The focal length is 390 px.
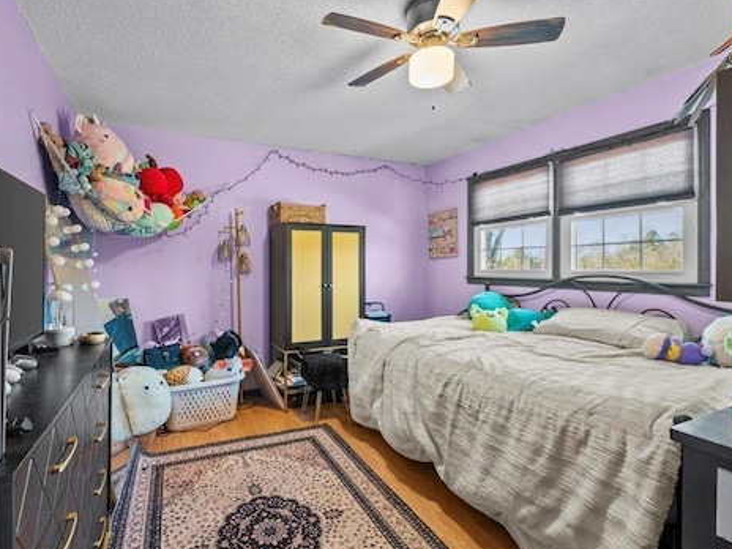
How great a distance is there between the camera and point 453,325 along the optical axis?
3186 millimetres

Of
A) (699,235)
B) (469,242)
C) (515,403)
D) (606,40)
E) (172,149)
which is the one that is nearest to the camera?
(515,403)

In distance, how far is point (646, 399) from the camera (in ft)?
4.86

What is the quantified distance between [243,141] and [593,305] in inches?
127

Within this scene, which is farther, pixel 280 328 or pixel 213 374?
pixel 280 328

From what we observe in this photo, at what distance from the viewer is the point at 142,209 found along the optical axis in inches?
99.1

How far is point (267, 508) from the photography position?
190 cm

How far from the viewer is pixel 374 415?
8.72 feet

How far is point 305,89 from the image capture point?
8.48 feet

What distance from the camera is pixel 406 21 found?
76.9 inches

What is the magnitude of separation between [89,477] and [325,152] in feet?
11.2

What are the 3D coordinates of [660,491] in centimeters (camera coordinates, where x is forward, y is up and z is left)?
(130, -66, -87)

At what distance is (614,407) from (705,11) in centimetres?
193

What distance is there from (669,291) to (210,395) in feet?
10.6

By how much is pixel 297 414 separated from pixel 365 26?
2.78m

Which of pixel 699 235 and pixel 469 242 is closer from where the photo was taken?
pixel 699 235

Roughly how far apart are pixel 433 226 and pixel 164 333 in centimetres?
303

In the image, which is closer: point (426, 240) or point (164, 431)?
point (164, 431)

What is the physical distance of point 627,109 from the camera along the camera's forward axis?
295cm

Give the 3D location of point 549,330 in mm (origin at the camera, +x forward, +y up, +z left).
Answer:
(2893, -392, -1248)

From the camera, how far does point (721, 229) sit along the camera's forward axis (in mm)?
1166

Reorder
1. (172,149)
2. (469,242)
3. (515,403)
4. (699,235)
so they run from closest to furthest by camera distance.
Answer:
(515,403)
(699,235)
(172,149)
(469,242)

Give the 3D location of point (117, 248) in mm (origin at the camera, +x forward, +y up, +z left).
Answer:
(3009, 216, 2077)
